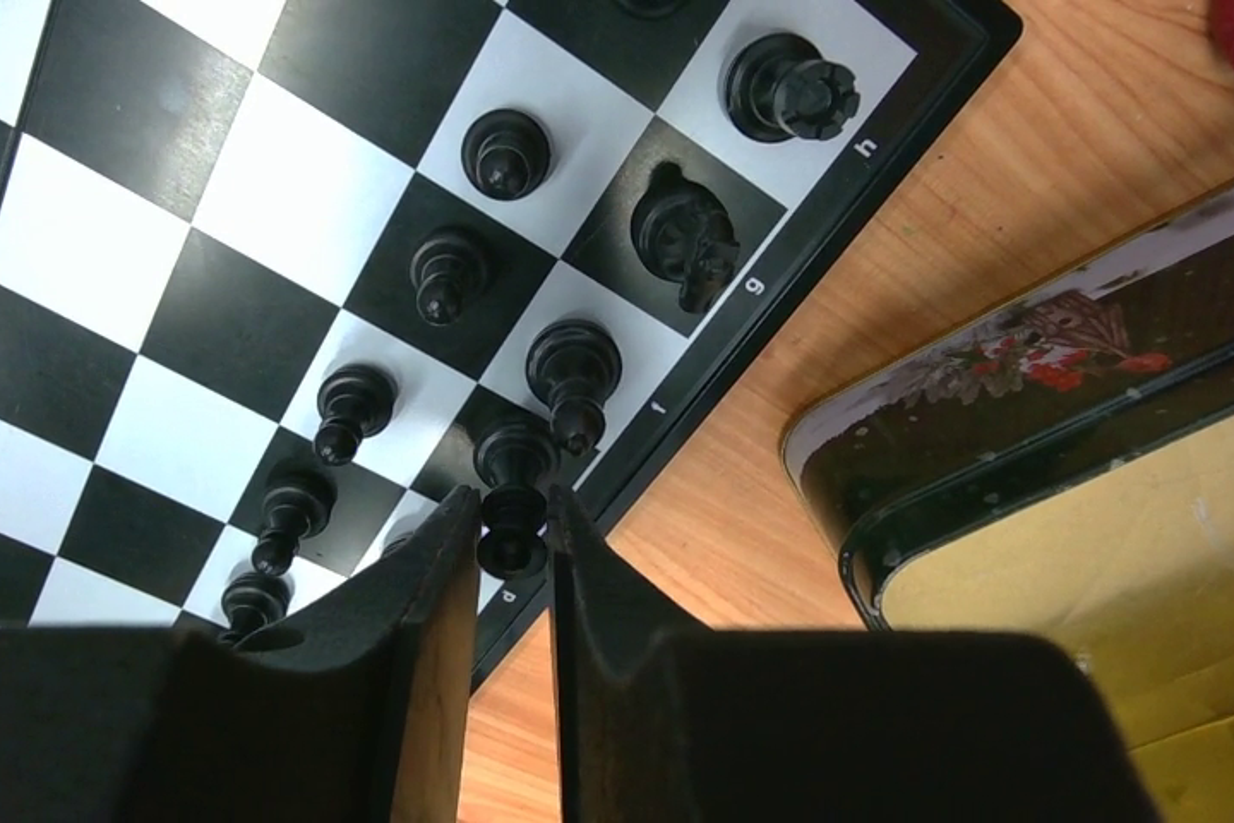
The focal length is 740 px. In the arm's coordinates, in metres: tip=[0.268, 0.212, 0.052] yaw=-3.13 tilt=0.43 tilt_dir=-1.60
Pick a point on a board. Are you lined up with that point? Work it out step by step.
Board: at (143, 180)
Spot straight below the gripper: (514, 503)
Error right in the image ≈ -0.067 m
Error up in the image ≈ 0.061 m
Image right, in the arm's axes = (cos(yaw), sin(yaw)) = (cos(-3.13), sin(-3.13)) = (-1.000, -0.012)
Image up, in the arm's axes = (-sin(yaw), cos(yaw)) = (0.012, -1.000)
Move = error right × image right + error up × image up = -0.067 × (-1.000, -0.012) + 0.061 × (0.012, -1.000) = (0.068, -0.060) m
Goal = tip + move = (0.268, 0.212) + (0.068, -0.060) = (0.336, 0.152) m
Length of the move = √(0.068² + (-0.060)²) = 0.091 m
Lined up (within 0.02 m)? 0.091 ≥ 0.02, so no
